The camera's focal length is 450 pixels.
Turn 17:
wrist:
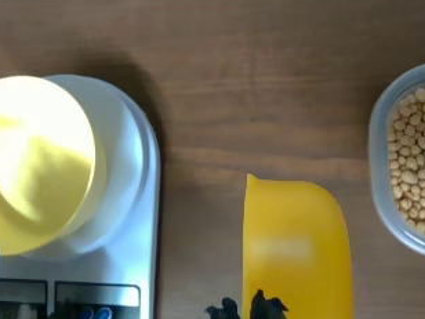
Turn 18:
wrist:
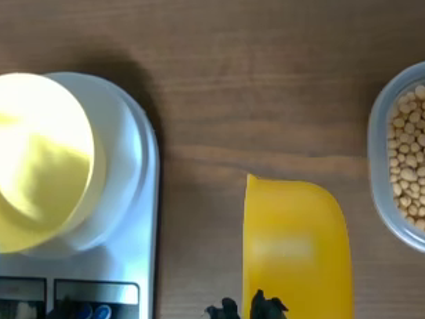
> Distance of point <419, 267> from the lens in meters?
0.305 m
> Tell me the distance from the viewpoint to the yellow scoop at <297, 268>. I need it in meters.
0.111 m
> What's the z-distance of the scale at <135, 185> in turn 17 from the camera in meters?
0.325 m
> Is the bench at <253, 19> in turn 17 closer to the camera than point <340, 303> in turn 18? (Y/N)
N
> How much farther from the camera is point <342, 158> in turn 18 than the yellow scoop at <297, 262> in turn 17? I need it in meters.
0.222 m
